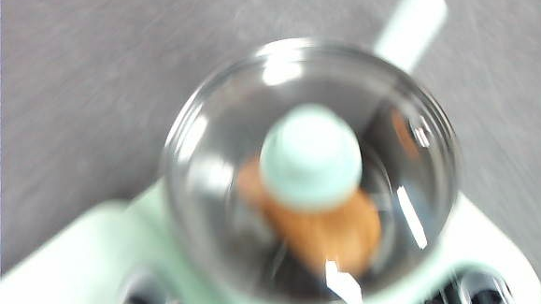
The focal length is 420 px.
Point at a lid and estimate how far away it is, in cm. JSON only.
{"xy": [310, 169], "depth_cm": 19.1}
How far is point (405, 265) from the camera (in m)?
0.222
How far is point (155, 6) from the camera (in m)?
0.423
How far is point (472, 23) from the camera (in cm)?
41.0
